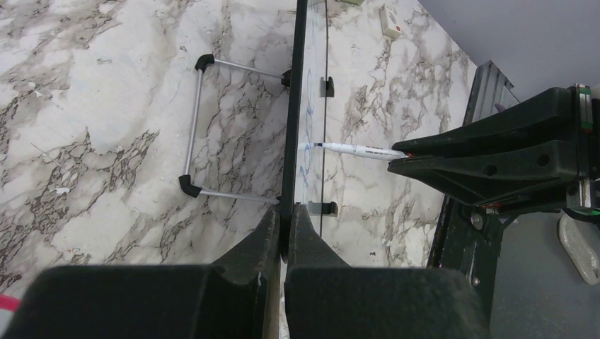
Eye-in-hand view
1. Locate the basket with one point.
No basket visible.
2. Compute the distance from the fingertips to the marker. Measure in m.
0.134
